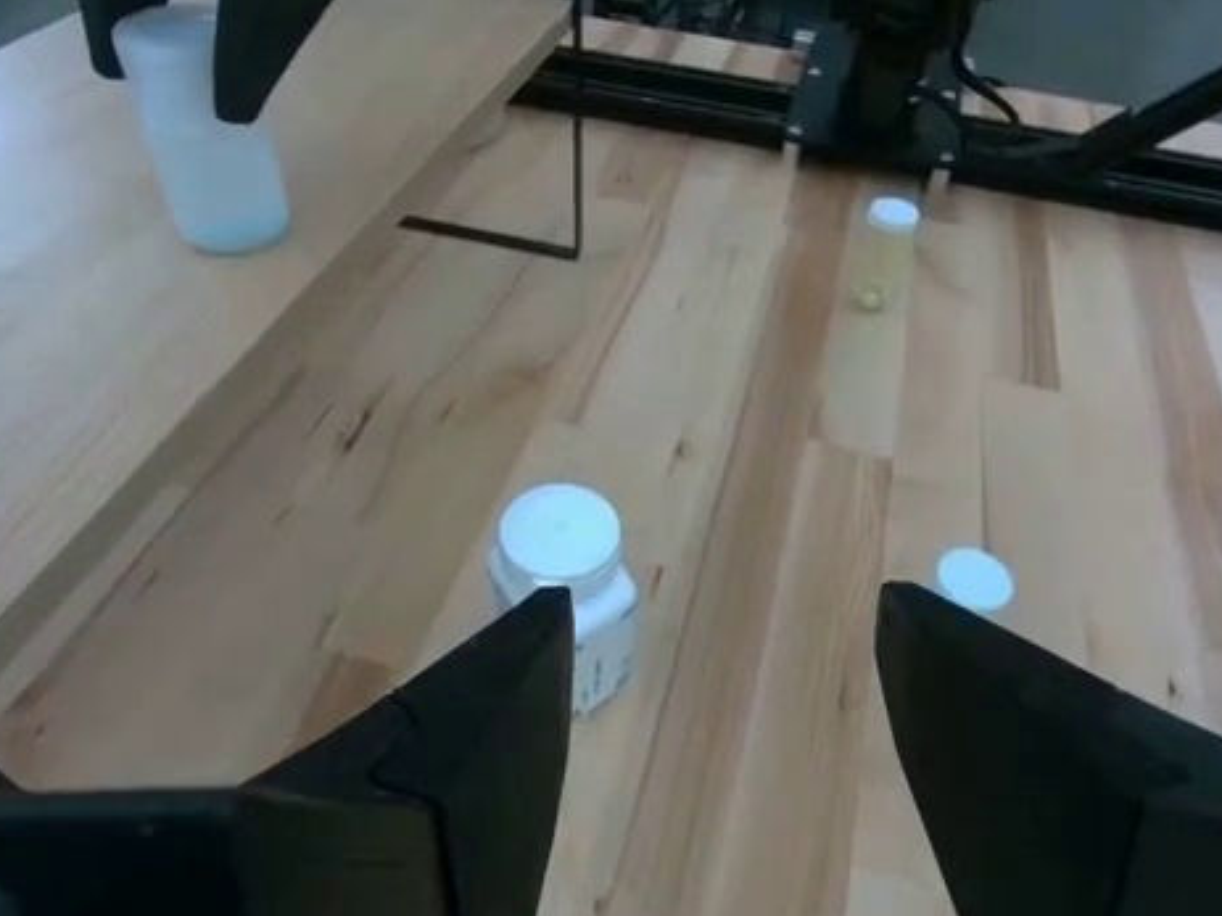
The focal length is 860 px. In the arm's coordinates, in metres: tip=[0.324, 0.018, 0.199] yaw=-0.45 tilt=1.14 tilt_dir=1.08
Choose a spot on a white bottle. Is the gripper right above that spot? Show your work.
White bottle: pixel (560, 523)
Where the gripper would land: below the picture
Error right in the picture: about -0.029 m
Error up in the picture: about 0.122 m
Picture right, in the arm's axes = (cos(yaw), sin(yaw)) = (cos(-0.45), sin(-0.45)) = (0.900, -0.435)
Picture up, in the arm's axes = (-sin(yaw), cos(yaw)) = (0.435, 0.900)
Move = error right * picture right + error up * picture up = -0.029 * (0.900, -0.435) + 0.122 * (0.435, 0.900) = (0.027, 0.122) m
Goal = tip + move = (0.324, 0.018) + (0.027, 0.122) = (0.351, 0.140) m
Distance to move = sqrt(0.027^2 + 0.122^2) = 0.125 m
Lined up (within 0.02 m)? 0.125 >= 0.02, so no
